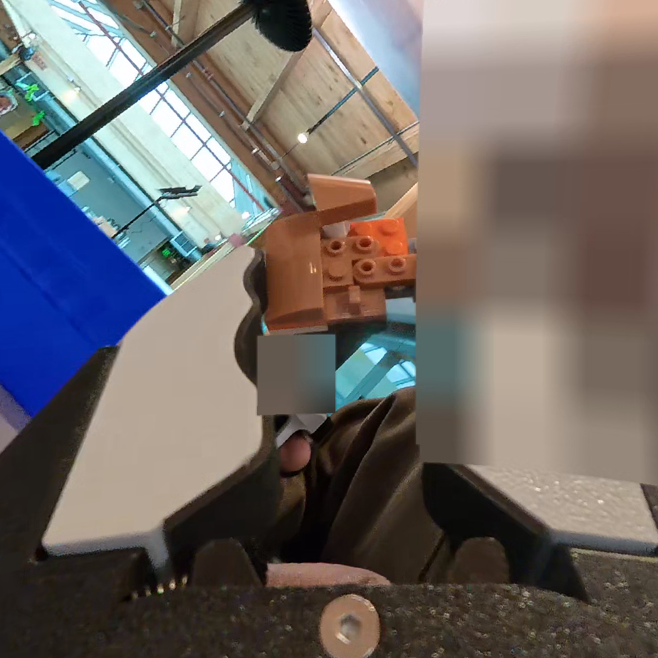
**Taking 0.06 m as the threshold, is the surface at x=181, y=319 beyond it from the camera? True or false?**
true

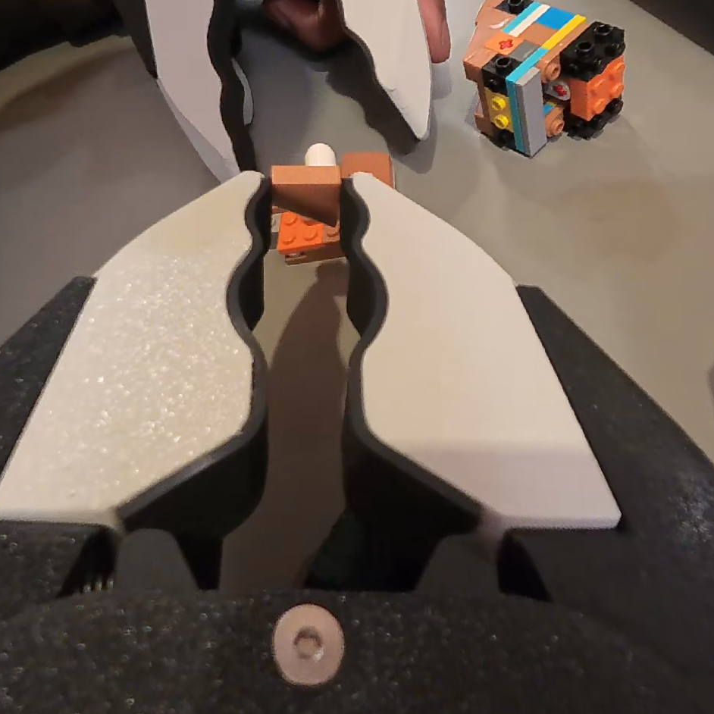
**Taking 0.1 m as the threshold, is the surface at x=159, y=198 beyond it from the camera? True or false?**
true

